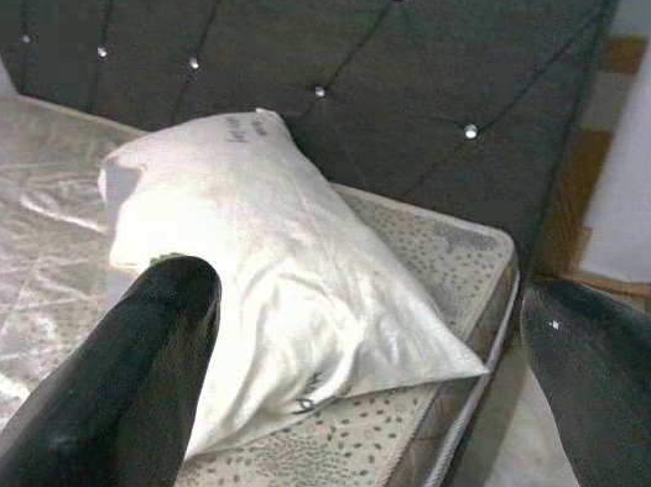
1. Is the point at (452, 131) farther from the camera than the point at (327, 240)?
yes
2. what's the real distance the point at (197, 464) to the point at (222, 246)
Measure in millimeters. No need to be exact.
228 millimetres
3. What's the front-to-back distance from the point at (598, 10) to the point at (352, 76), relative to the camera? Measure in millimeters. No need to be exact.
219 millimetres
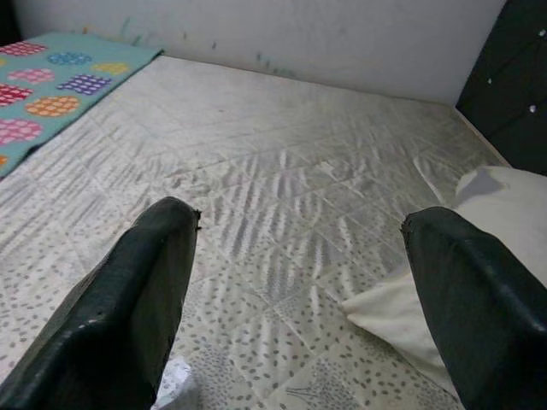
4. Is the point at (255, 226) farther from the camera than the point at (334, 126)?
no
5. what's the real distance the point at (379, 292) to the point at (255, 226)
Measure in millimeters. No need to be exact.
272 millimetres
6. What's the front-to-back distance from the point at (450, 359) to the point at (379, 292), relative to the camera? Measure in millimeters. No need to be exact.
418 millimetres
